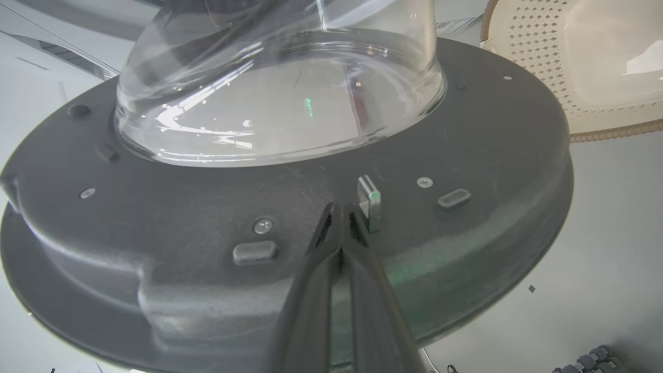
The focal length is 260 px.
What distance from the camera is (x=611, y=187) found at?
0.374 m

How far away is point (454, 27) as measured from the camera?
44.9 cm

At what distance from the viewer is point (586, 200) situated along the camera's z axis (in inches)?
16.27

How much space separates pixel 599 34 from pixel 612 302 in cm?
40.3

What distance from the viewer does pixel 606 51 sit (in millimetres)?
327

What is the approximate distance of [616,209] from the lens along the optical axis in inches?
14.60

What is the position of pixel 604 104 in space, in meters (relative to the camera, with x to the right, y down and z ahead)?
(0.385, -0.142, 0.342)

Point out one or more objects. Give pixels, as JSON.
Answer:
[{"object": "latch hook", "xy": [368, 200]}]

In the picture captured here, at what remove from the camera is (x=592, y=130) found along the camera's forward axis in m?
0.342

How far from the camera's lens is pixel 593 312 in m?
0.418

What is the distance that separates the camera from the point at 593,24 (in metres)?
0.316

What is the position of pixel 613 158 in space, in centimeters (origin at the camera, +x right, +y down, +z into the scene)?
(42.2, -7.0, 36.3)
